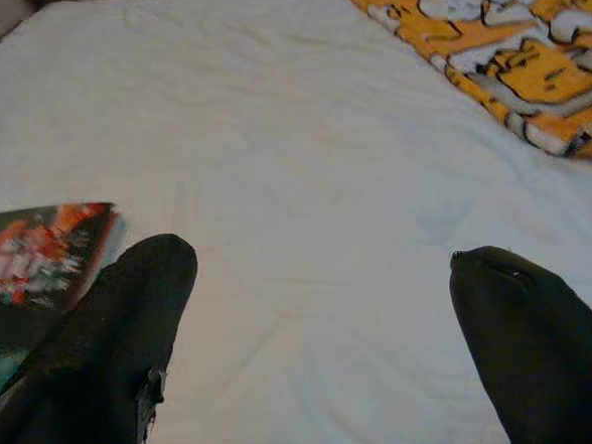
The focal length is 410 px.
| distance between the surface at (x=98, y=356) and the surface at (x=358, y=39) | 705 millimetres. |
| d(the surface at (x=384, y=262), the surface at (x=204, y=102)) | 360 millimetres. |
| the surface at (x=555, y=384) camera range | 65 millimetres. |
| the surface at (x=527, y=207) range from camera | 363 millimetres. |
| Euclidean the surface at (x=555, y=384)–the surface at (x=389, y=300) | 246 millimetres. |
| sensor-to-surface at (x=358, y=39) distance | 673 millimetres. |
